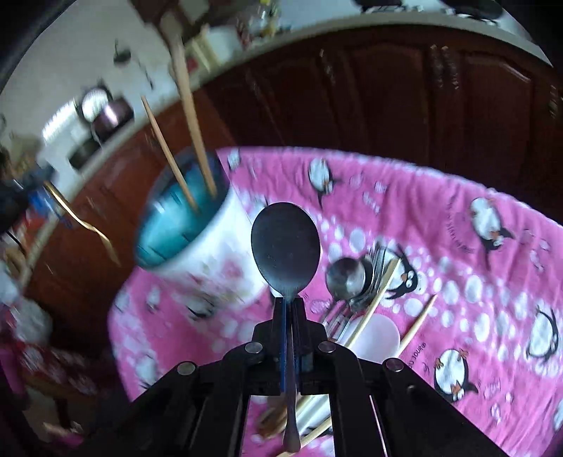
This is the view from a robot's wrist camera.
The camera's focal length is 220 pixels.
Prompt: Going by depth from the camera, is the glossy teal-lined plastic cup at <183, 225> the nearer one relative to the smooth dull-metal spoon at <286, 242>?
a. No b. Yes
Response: a.

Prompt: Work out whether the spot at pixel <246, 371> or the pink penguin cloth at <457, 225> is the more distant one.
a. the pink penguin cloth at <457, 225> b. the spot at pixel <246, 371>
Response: a.

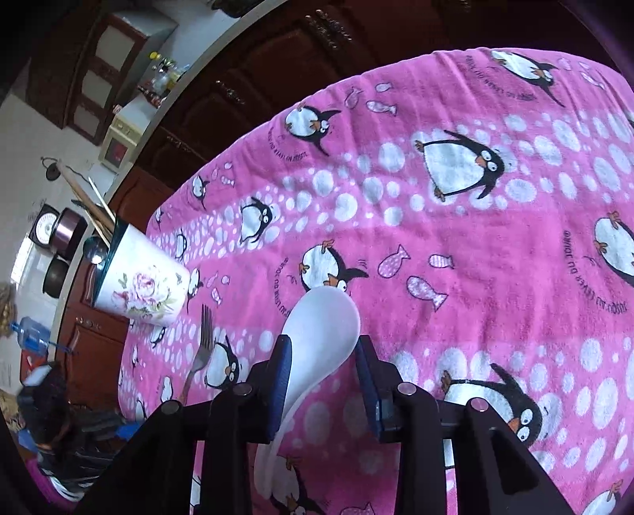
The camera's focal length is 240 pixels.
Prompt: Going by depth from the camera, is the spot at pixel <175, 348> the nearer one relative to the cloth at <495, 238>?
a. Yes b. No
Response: b.

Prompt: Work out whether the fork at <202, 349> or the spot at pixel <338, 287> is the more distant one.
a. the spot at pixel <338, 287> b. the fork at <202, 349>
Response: b.

